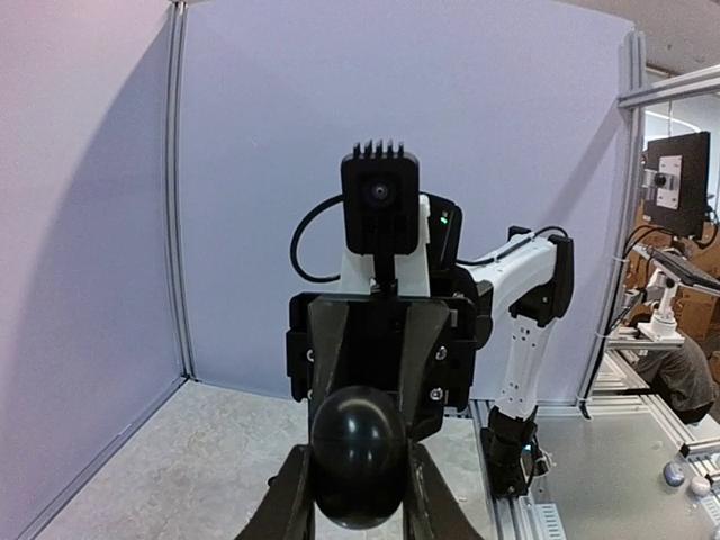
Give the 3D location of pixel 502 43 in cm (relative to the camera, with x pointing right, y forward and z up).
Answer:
(29.6, 65.3, 45.2)

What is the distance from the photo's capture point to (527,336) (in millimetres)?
528

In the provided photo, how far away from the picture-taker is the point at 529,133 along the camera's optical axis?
0.693 meters

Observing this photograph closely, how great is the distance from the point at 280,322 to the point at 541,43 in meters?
0.852

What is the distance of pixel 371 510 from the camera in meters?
0.081

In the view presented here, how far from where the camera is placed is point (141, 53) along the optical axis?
2.092 feet

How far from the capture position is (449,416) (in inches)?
32.48

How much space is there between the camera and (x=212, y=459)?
63.0 centimetres

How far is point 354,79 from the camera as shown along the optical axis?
2.359 feet

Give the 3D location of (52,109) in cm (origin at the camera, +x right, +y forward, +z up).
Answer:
(-49.6, 45.0, 25.2)

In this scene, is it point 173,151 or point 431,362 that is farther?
point 173,151

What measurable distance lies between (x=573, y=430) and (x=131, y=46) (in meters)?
1.269

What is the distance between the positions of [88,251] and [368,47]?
26.60 inches

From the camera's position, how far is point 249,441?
69.5 centimetres

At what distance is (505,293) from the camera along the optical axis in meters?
0.378

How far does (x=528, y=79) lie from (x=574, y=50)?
0.447 ft

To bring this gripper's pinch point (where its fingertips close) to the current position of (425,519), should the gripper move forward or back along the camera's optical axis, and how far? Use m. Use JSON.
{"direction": "back", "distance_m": 0.030}

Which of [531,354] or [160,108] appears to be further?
[160,108]

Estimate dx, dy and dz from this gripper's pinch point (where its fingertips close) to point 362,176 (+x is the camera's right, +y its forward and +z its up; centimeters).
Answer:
(0.2, 8.0, 9.3)

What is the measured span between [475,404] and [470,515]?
0.351 meters

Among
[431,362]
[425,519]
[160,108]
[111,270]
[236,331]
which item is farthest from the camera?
[236,331]

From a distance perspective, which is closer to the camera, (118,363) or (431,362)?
(431,362)

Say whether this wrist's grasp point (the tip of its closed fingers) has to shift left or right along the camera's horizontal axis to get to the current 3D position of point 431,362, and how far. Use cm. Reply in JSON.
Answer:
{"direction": "right", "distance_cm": 3.1}

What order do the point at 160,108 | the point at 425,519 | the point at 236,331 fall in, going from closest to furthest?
the point at 425,519, the point at 160,108, the point at 236,331

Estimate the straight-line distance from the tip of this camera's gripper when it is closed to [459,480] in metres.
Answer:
0.649

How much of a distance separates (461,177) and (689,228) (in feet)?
1.611

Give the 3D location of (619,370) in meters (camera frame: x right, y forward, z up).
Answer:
(0.812, 0.963, -0.328)
